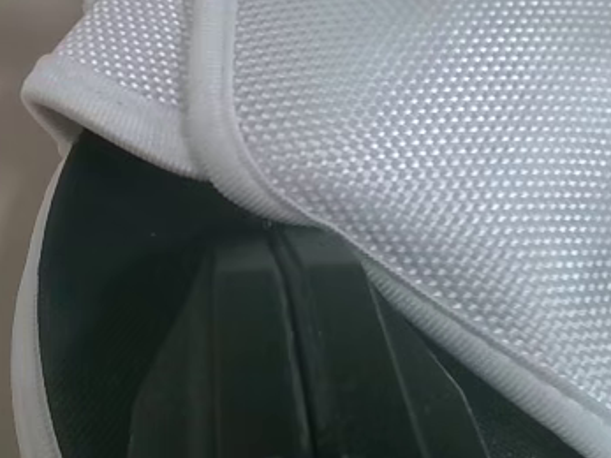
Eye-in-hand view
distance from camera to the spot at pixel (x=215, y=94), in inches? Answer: Its depth is about 3.5 in.
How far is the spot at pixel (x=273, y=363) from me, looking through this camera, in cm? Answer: Close to 6.2 cm.
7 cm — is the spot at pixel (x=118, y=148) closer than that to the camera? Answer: no
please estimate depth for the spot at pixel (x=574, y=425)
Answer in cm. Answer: Roughly 9.1 cm.
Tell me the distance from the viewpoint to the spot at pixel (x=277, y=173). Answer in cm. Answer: It's about 8.8 cm away.
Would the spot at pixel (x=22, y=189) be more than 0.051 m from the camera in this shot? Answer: yes
